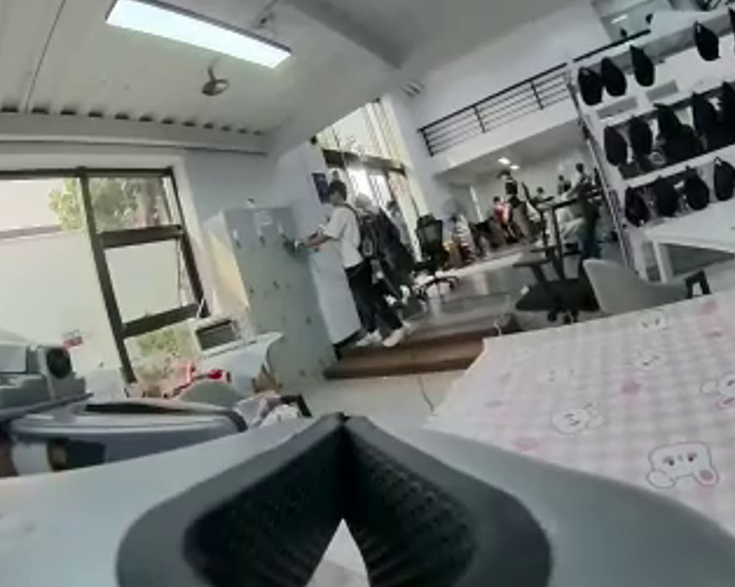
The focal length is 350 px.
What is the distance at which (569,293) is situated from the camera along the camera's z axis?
215.3 centimetres

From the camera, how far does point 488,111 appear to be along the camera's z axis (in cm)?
509.1

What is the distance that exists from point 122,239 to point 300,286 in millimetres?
1758

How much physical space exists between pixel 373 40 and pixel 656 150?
7.708ft

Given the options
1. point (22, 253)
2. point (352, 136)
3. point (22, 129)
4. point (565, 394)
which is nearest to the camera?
point (565, 394)

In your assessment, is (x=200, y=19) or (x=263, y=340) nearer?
(x=200, y=19)

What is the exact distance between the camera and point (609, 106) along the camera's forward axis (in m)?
1.857

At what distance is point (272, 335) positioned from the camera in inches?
102.32

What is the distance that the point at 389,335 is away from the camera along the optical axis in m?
3.592

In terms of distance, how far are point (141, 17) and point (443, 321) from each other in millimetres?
3349

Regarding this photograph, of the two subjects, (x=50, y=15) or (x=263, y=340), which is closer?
(x=50, y=15)

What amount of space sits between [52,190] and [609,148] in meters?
4.210

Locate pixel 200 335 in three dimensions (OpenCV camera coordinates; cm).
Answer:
(-119.0, 32.3, 239.1)

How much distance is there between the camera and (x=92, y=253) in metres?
2.490

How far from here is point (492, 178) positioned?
5.185 m

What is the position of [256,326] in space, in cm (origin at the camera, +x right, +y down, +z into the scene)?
(-95.8, 29.6, 299.4)

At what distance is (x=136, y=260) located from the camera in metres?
2.896

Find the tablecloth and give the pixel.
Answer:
(731, 419)
